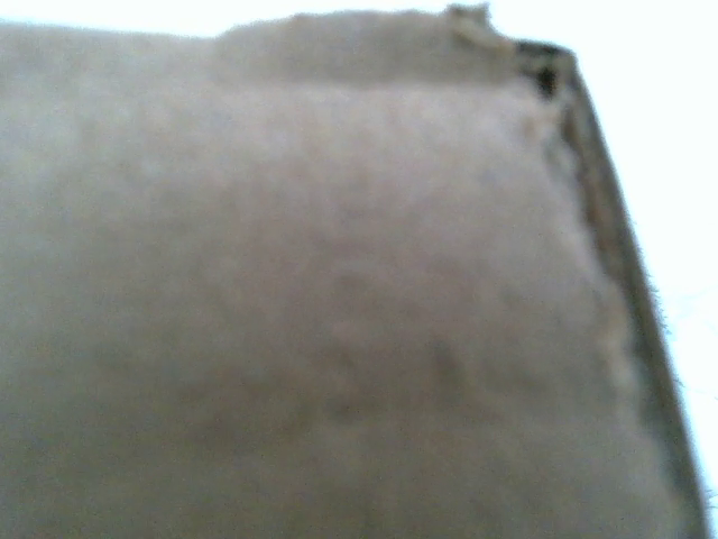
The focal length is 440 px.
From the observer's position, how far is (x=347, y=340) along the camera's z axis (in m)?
0.18

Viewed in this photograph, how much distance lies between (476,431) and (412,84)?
180 mm

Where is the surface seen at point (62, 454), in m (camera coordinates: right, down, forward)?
(-0.102, 0.062, 0.150)

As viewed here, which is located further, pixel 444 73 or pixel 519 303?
pixel 444 73

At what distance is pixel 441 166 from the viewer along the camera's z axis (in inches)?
8.73

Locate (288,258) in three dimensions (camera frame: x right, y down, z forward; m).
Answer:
(-0.031, -0.006, 0.193)

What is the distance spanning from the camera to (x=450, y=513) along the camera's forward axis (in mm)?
57

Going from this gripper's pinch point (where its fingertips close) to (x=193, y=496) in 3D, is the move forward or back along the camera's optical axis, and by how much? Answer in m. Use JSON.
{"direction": "back", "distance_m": 0.032}

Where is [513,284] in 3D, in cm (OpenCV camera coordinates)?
(7.1, 0.5, 20.3)

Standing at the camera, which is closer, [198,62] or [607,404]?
[607,404]

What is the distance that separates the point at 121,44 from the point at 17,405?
0.18 meters

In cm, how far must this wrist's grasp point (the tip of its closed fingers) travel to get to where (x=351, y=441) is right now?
7.7

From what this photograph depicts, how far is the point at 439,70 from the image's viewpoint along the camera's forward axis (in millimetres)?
247

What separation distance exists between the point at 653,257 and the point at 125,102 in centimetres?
27.7

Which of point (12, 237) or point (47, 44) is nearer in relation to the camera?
point (12, 237)

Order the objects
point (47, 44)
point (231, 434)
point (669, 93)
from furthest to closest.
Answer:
point (669, 93)
point (47, 44)
point (231, 434)

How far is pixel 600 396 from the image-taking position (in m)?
0.19

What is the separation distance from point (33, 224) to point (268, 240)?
99 mm

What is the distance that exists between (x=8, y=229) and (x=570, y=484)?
9.94 inches

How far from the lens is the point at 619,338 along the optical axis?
20.6 cm

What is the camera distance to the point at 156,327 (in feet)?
0.57

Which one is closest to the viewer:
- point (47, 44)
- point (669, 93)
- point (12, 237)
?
point (12, 237)

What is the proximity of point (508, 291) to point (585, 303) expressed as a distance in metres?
0.04

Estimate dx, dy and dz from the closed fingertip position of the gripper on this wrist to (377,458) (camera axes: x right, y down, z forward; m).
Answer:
(0.006, 0.032, 0.069)

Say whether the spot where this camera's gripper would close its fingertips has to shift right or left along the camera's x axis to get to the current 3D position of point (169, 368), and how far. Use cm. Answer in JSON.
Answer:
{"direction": "left", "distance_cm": 7.3}

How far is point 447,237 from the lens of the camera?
0.21 meters

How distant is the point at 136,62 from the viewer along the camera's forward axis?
0.22 meters
